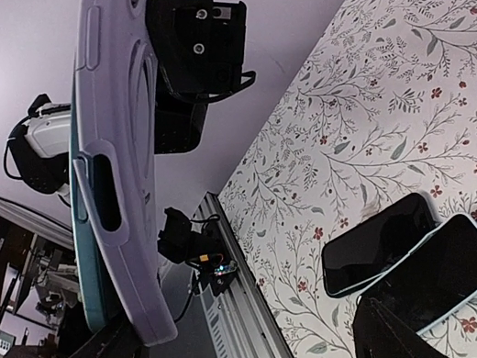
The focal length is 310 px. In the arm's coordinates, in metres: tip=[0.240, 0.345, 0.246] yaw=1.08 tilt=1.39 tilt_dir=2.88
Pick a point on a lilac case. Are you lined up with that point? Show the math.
Lilac case: at (116, 61)
Where the gripper would land, going straight down: (251, 321)
Gap right in the image ≈ 0.035 m (measured in the arm's xy plane; from this camera angle, the point appears left of the landing spot)
Gap up in the image ≈ 0.039 m
Image right, in the arm's axes = (cos(yaw), sin(yaw)) = (cos(1.08), sin(1.08)) = (0.471, 0.882)
Image up, in the arm's axes = (-sin(yaw), cos(yaw)) = (-0.882, 0.471)
Move = gap right · image right + gap up · image up = 0.035 · (0.471, 0.882) + 0.039 · (-0.882, 0.471) = (-0.018, 0.049) m
Target = tip + move = (0.240, 0.345) + (-0.018, 0.049) = (0.222, 0.394) m
Distance to move = √((-0.018)² + 0.049²) = 0.052 m
Lined up (within 0.02 m)? 0.052 ≥ 0.02, so no
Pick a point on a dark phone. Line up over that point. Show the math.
Dark phone: at (359, 254)
Where the gripper would land, going straight down: (251, 321)
Gap right in the image ≈ -0.080 m (measured in the arm's xy plane; from this camera angle, the point appears right of the landing spot)
Gap up in the image ≈ 0.141 m
Image right, in the arm's axes = (cos(yaw), sin(yaw)) = (cos(1.08), sin(1.08)) = (0.471, 0.882)
Image up, in the arm's axes = (-sin(yaw), cos(yaw)) = (-0.882, 0.471)
Move = gap right · image right + gap up · image up = -0.080 · (0.471, 0.882) + 0.141 · (-0.882, 0.471) = (-0.162, -0.004) m
Target = tip + move = (0.240, 0.345) + (-0.162, -0.004) = (0.078, 0.341) m
Distance to move = √((-0.162)² + (-0.004)²) = 0.162 m
Lined up before moving (within 0.02 m)? 0.162 ≥ 0.02, so no
